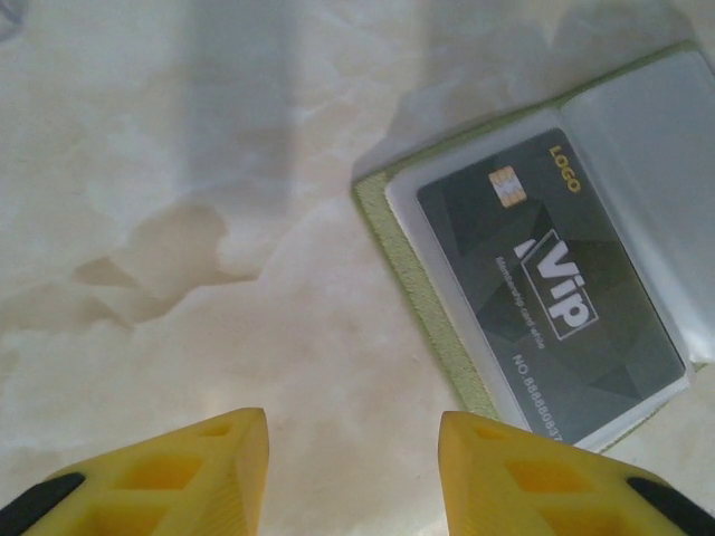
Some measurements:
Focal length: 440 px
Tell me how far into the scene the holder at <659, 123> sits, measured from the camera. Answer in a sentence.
It's roughly 152 millimeters from the lens.
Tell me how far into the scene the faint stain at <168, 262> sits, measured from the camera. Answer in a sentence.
It's roughly 118 millimeters from the lens.
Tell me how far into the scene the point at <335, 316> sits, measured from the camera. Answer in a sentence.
It's roughly 125 millimeters from the lens.
